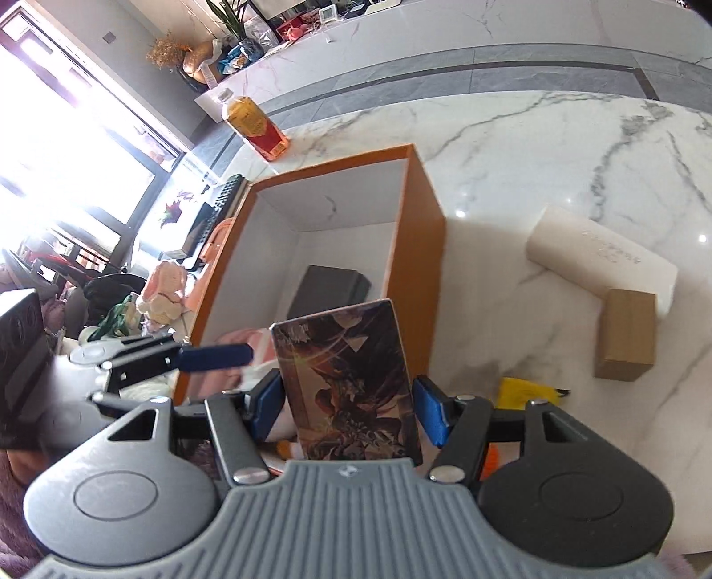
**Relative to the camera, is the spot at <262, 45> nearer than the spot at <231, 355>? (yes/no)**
no

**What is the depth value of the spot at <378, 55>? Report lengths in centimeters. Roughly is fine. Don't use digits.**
one hundred forty-four centimetres

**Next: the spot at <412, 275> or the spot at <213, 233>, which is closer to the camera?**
the spot at <412, 275>

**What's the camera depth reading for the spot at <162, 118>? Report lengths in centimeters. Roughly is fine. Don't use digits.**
two hundred two centimetres

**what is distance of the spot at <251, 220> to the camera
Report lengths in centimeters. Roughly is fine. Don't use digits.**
thirty-nine centimetres

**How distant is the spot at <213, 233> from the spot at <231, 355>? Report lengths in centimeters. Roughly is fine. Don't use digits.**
thirty-nine centimetres

